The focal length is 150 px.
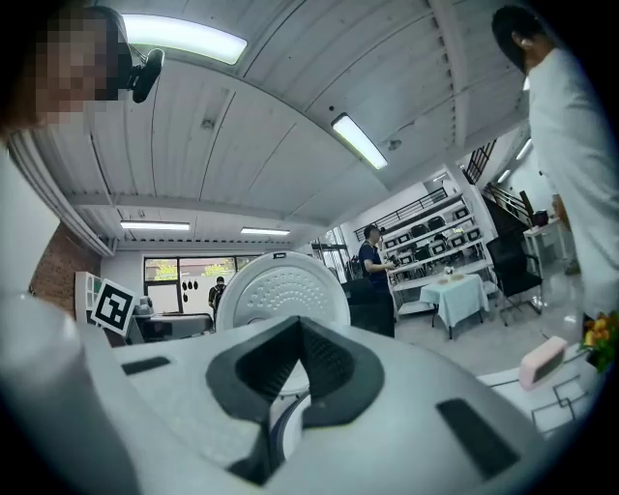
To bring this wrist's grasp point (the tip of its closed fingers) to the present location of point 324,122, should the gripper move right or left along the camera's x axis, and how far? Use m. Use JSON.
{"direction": "right", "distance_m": 0.278}

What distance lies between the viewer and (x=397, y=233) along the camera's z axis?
101.13 inches

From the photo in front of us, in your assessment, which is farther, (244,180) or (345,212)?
(345,212)

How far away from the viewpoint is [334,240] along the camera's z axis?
21.456ft

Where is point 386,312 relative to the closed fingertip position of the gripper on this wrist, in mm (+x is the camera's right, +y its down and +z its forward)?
(576, 390, 743)

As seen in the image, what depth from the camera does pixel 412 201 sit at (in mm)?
6210

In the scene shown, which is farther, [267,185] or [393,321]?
[267,185]

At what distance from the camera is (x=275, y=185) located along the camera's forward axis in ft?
7.578

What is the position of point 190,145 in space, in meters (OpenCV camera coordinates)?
(-1.257, -1.145, 1.209)

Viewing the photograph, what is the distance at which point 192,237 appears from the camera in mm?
3149

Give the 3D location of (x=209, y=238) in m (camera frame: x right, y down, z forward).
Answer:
(-2.413, -0.220, 3.469)

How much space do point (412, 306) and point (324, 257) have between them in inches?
154.71

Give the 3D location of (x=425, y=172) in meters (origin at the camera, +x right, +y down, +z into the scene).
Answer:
(2.605, -1.565, 2.340)

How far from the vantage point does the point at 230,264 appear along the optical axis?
4.178 metres

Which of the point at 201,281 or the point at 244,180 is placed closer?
the point at 244,180

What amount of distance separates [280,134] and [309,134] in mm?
360

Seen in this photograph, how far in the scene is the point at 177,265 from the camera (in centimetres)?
321.0

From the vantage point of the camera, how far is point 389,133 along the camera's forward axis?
162.5 cm

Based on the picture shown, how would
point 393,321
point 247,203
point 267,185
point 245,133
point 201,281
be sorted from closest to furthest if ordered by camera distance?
point 393,321 → point 245,133 → point 267,185 → point 247,203 → point 201,281

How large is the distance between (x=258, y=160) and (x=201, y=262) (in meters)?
3.350

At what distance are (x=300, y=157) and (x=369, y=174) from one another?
1.313 meters

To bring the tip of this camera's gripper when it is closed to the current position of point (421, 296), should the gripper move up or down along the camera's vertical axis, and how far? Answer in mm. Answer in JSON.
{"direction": "down", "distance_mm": 703}

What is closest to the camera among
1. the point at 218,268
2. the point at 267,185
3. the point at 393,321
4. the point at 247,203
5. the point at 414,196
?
the point at 393,321

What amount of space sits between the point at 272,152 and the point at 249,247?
3.258m

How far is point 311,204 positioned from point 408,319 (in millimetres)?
3080

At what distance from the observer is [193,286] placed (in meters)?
3.342

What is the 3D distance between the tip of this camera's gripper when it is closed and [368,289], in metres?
0.966
